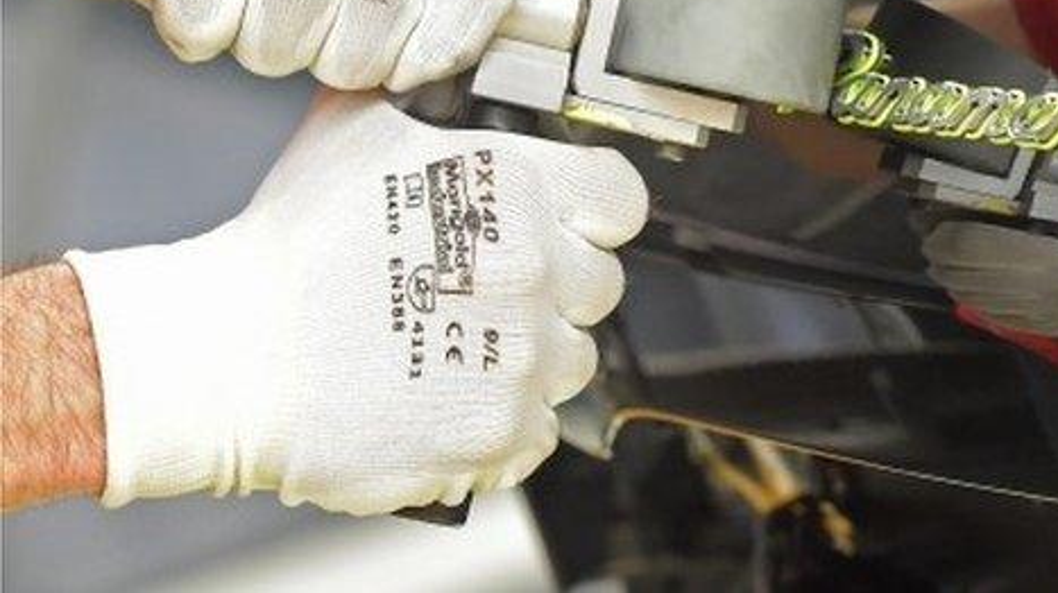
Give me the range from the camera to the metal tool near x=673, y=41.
About 1465 millimetres.
